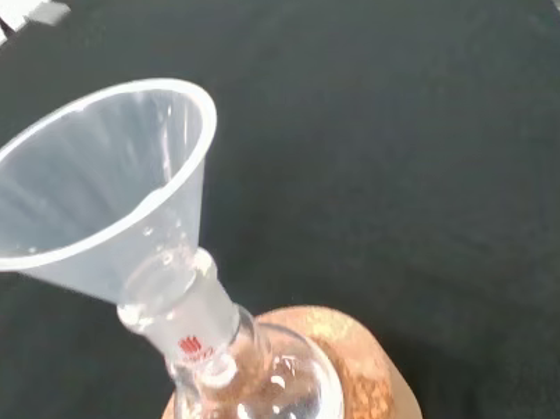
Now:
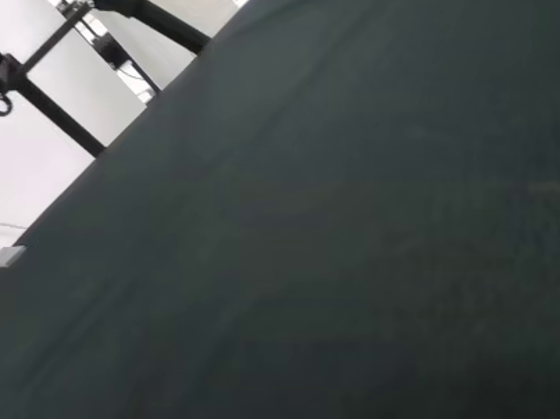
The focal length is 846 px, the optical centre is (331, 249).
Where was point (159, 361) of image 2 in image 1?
[280, 175]
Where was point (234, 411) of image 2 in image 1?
[372, 237]
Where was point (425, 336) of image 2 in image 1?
[553, 214]
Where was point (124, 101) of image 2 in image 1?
out of view
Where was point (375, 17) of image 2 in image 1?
out of view
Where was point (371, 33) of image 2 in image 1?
out of view
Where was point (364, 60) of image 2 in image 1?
out of view
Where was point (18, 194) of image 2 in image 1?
out of view
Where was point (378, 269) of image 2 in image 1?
[502, 145]
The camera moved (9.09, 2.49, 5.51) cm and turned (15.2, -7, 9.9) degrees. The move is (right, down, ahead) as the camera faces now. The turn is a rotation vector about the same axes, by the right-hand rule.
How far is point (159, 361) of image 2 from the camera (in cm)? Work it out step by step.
In image 1: (280, 175)
Lens distortion: small
Without the rotation = (280, 175) rotated by (-15.2, 7, -9.9) degrees = (391, 401)
Parallax in x = 391 - 159 = 232 px
Pixels from centre = 391 - 331 = 60 px
Depth = (focal length · move right - pixels from centre · move ahead) / parallax = (846 · 9.09 - 60 · 5.51) / 232 = (7690.14 - 330.6) / 232 = 7359.54 / 232 = 31.7 cm
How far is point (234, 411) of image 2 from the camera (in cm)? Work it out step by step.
In image 1: (372, 237)
Lens distortion: small
Without the rotation = (372, 237) rotated by (-15.2, 7, -9.9) degrees = (497, 450)
Parallax in x = 497 - 234 = 263 px
Pixels from centre = 497 - 331 = 166 px
Depth = (focal length · move right - pixels from centre · move ahead) / parallax = (846 · 9.09 - 166 · 5.51) / 263 = (7690.14 - 914.66) / 263 = 6775.48 / 263 = 25.8 cm
